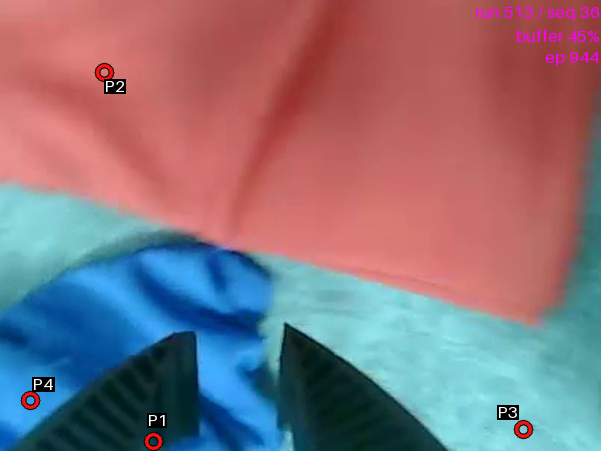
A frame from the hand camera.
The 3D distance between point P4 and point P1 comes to 10.3 cm.
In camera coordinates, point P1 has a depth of 10.9 cm.
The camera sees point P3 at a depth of 20.2 cm.
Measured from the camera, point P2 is 20.2 cm away.
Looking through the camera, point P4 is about 19.3 cm away.
